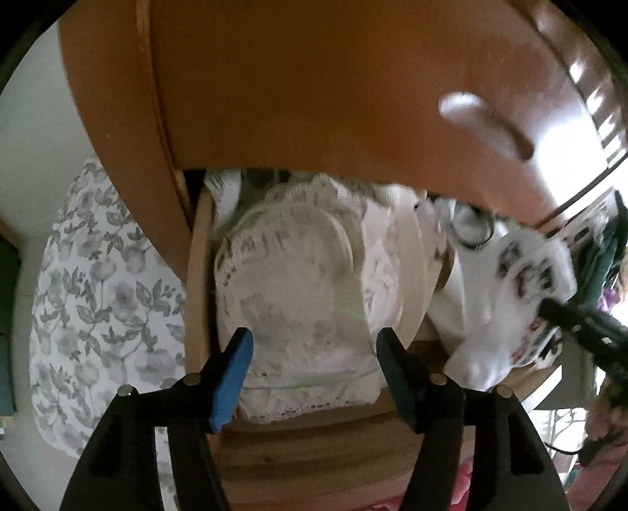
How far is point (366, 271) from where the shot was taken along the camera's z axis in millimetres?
127

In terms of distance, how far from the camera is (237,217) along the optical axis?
15.7 centimetres

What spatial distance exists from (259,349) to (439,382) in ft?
0.31

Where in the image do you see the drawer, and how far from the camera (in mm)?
(200, 283), 135 mm

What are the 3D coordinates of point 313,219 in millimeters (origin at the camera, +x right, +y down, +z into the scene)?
(0, -27, 127)

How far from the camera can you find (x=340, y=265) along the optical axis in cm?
12.1

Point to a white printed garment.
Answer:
[522, 275]

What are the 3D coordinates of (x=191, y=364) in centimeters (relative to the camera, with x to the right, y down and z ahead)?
(-7.0, 5.5, 11.9)

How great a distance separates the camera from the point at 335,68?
7.5 cm

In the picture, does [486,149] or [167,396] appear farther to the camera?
[486,149]

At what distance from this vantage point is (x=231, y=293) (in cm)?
13.2

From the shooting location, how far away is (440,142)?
113 millimetres

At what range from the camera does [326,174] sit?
0.14 m

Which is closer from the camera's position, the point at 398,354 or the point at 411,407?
the point at 411,407

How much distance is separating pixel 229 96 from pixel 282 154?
4.7 cm

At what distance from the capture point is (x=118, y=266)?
32.9 centimetres

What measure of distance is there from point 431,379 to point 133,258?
45.6cm

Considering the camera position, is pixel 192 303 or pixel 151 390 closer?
pixel 192 303

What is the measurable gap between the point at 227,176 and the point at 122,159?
2.91 inches
